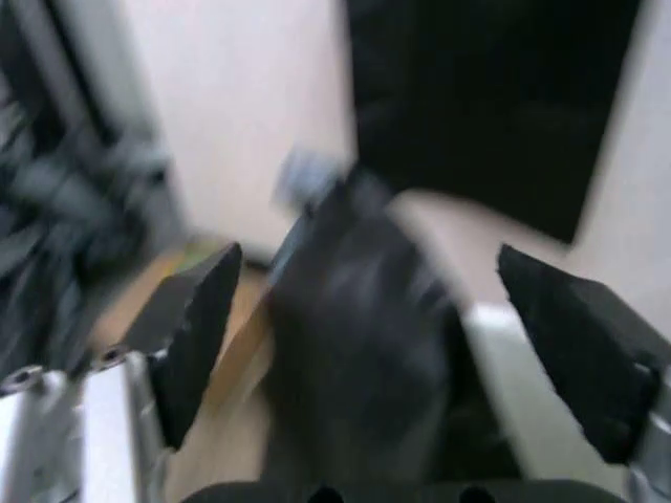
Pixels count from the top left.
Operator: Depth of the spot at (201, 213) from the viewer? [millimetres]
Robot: About 771mm.
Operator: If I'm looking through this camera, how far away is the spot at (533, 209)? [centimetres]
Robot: About 41.5cm.
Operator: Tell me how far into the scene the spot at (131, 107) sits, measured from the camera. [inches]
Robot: About 38.9in.
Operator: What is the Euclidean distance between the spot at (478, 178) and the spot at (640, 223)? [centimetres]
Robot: About 19.3cm.
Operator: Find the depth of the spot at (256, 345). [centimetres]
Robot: About 64.7cm.
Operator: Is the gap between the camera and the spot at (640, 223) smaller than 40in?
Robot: Yes.
